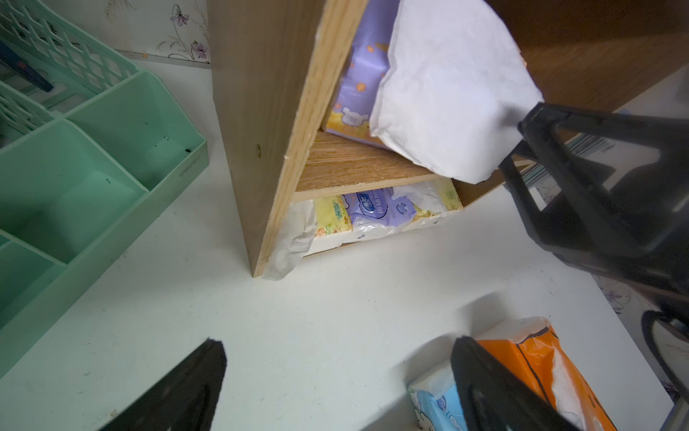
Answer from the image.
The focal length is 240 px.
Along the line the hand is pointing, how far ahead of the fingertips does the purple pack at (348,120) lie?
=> approximately 10.4 cm
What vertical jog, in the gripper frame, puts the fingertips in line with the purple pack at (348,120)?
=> up 6.7 cm
